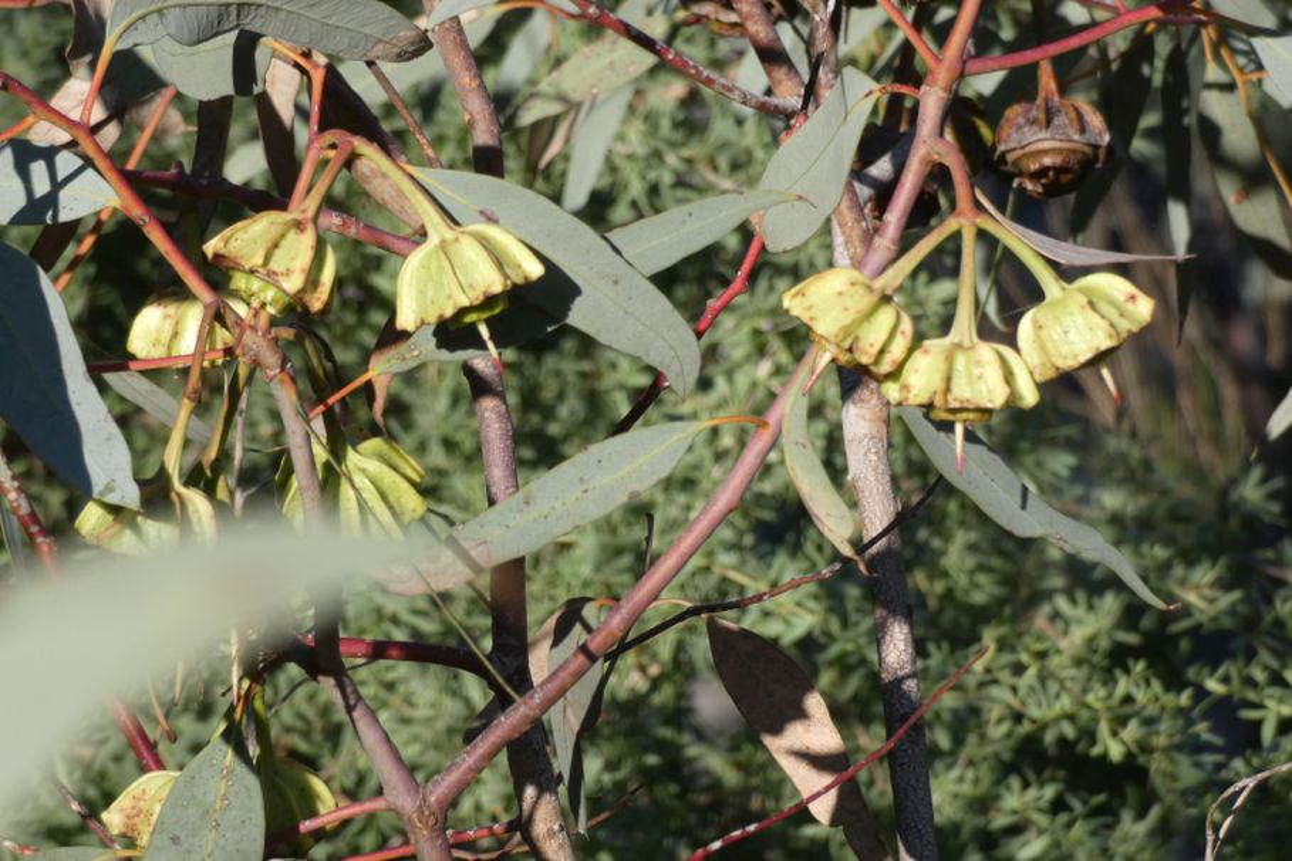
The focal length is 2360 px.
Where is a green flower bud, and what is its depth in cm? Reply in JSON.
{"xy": [962, 380], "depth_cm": 38.7}
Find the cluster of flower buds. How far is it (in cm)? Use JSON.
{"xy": [961, 353], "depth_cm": 38.9}
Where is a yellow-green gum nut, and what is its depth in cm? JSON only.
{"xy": [1063, 334], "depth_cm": 39.2}
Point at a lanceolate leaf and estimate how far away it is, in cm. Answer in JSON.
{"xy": [553, 505], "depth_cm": 43.0}
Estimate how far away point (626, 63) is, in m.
0.60
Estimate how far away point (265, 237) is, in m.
0.40
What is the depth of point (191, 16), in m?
0.43
